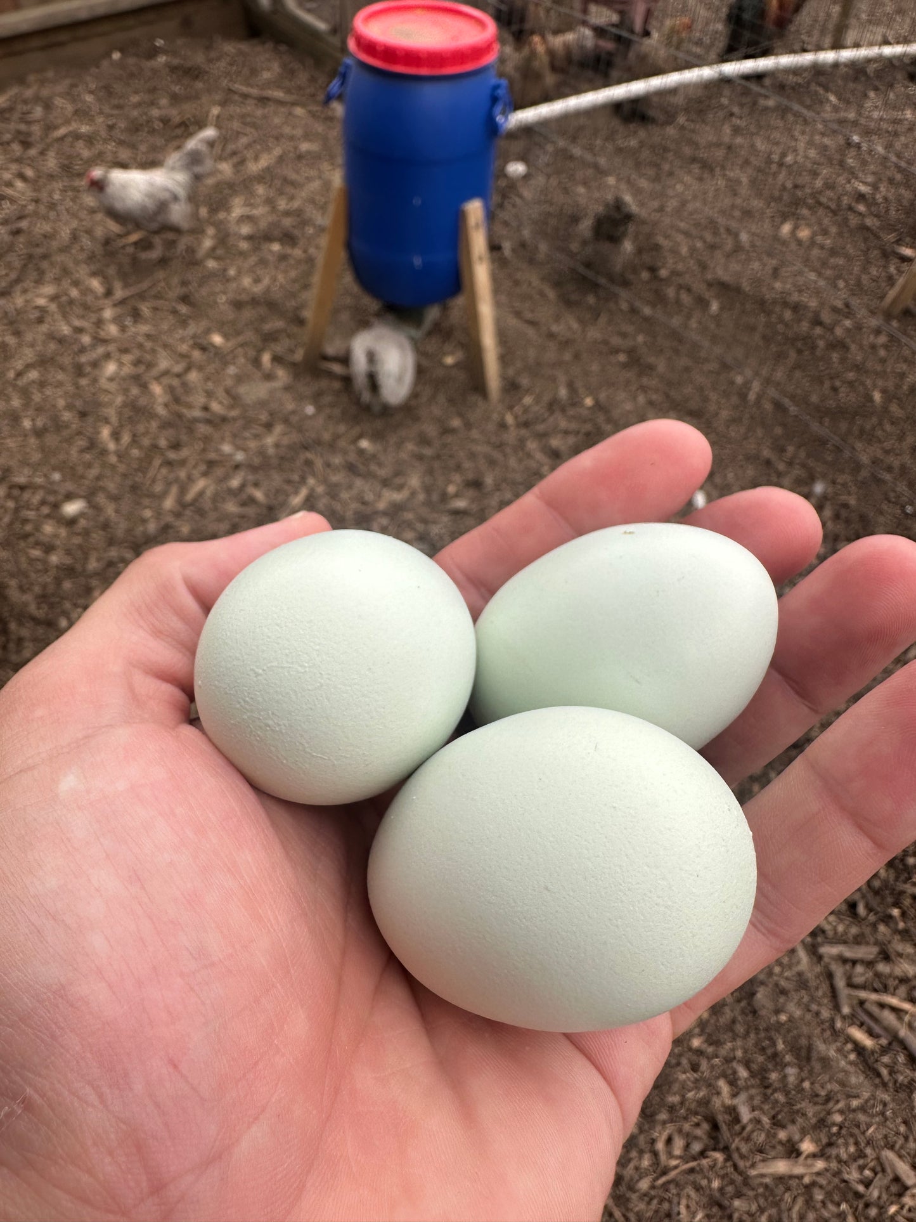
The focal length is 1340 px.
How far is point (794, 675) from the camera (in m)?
2.054
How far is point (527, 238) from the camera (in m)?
3.709
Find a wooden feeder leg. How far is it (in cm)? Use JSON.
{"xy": [480, 300], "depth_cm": 315.0}
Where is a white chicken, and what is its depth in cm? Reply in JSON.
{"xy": [156, 187], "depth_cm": 338.8}
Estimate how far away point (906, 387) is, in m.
3.060
